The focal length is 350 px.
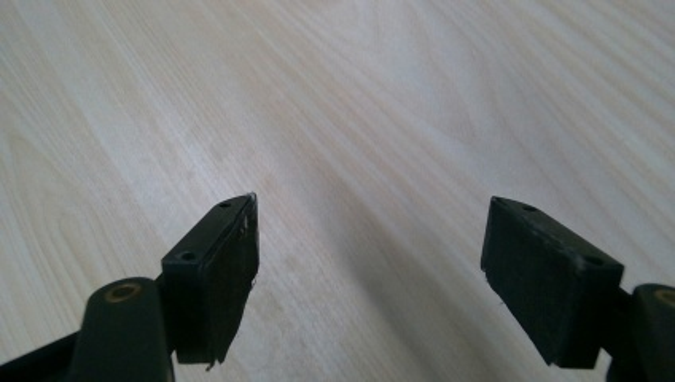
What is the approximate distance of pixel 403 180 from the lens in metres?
0.14

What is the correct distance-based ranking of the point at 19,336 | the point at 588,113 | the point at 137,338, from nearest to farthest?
the point at 137,338
the point at 588,113
the point at 19,336

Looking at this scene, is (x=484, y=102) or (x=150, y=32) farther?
(x=150, y=32)

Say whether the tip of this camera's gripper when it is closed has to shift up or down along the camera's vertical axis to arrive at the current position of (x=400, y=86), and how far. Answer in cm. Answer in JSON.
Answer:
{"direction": "up", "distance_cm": 5.0}

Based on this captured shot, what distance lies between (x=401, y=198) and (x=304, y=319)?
0.207ft

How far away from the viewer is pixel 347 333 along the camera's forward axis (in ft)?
0.45

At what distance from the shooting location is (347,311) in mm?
138

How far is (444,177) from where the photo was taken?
0.14 meters

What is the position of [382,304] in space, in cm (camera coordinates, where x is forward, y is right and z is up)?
(13.7, 1.8, -4.5)

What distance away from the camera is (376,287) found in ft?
0.45

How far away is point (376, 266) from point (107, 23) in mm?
180

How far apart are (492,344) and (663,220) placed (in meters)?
0.08

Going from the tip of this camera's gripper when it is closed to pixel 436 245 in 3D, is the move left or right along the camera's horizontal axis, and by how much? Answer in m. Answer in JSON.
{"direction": "right", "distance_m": 0.030}

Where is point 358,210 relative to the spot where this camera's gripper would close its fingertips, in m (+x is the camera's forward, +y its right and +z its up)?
(0.030, 0.000, -0.002)

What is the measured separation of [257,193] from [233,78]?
55 millimetres

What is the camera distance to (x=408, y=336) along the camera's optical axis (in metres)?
0.13

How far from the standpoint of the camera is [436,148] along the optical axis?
0.460ft

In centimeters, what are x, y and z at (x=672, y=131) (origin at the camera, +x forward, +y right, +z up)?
(12.7, 12.4, 2.2)

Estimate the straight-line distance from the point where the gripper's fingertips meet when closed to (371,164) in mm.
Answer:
36

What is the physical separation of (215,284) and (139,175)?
0.386ft

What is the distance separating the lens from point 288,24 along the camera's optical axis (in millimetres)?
158

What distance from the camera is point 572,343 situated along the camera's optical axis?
67 mm

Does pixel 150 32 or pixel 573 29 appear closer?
pixel 573 29

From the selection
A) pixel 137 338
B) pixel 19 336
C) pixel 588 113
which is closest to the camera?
pixel 137 338

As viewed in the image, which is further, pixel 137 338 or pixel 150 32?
pixel 150 32

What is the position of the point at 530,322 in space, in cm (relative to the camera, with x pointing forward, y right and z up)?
(7.7, 4.4, -3.0)

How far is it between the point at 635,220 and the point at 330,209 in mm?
114
